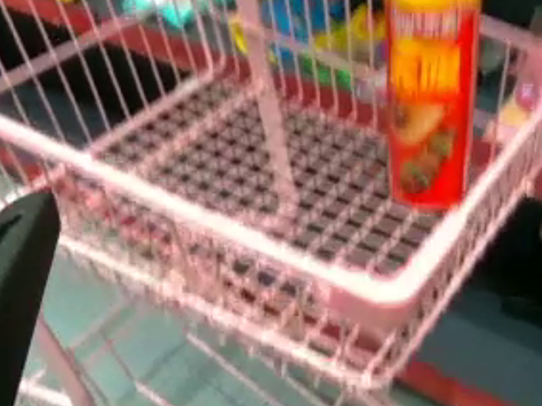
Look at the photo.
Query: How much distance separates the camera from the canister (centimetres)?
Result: ~45.0 cm
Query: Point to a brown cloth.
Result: not in frame
